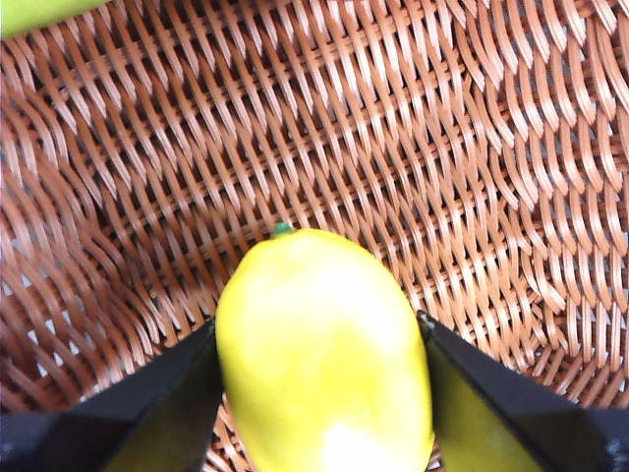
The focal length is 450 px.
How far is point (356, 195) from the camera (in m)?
0.156
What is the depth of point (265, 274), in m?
0.108
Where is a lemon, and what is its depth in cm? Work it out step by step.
Location: (321, 354)
Edge pixels: (220, 359), (423, 346)
Apparent size = √((423 - 220)² + (359 - 346)²) = 203 px
Real size ≈ 4.9 cm
Distance from the camera = focal length · real size / apparent size = 450 · 4.9 / 203 = 10.9 cm
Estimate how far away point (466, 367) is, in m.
0.096
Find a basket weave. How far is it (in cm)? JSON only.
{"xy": [448, 133], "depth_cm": 15.6}
